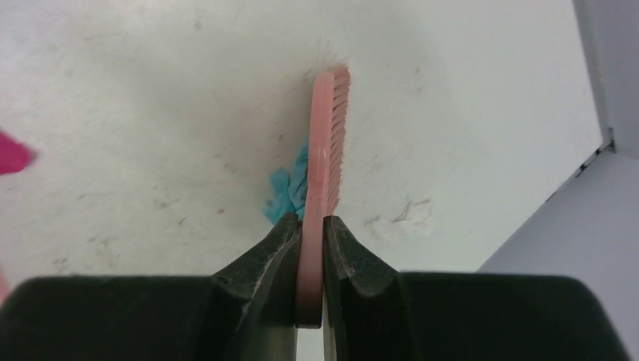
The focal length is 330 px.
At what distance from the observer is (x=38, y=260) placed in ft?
0.716

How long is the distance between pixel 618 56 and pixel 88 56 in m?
0.483

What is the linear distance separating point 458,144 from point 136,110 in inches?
11.02

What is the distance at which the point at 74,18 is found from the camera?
178 millimetres

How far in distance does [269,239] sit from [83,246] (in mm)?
193

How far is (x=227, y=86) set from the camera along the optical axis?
0.726 ft

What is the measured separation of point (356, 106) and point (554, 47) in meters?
0.226

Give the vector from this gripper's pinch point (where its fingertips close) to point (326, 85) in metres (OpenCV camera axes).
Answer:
(0.008, -0.069, 0.028)

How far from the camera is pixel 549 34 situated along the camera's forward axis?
0.312 metres

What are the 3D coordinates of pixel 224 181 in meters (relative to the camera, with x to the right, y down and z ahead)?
(-0.069, 0.001, 0.246)

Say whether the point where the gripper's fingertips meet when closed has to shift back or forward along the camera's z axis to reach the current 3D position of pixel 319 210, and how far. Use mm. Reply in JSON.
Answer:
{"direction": "back", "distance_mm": 22}

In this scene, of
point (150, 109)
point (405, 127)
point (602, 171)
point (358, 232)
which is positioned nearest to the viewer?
point (150, 109)

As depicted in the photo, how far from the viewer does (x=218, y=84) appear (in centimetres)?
21.9

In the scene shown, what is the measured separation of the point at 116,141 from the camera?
0.209 meters

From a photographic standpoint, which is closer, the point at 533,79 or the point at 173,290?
the point at 173,290

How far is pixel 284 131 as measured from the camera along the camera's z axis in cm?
24.9

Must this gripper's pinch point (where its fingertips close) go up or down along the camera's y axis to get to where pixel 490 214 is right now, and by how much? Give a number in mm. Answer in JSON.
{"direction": "down", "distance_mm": 23}

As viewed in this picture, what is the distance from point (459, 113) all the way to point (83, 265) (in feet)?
1.097

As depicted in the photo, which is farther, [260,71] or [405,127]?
[405,127]

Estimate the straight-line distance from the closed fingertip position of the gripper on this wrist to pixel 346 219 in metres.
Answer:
0.160

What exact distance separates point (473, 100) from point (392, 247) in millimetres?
166

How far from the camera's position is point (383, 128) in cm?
28.2

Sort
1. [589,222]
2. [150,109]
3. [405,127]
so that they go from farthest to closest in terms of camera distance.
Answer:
[589,222]
[405,127]
[150,109]

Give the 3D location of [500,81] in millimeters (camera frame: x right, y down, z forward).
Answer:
(177, -95, 312)

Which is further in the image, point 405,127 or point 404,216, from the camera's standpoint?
point 404,216

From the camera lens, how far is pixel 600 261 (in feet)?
1.261

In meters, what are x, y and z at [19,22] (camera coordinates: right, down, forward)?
(-0.157, -0.083, 0.171)
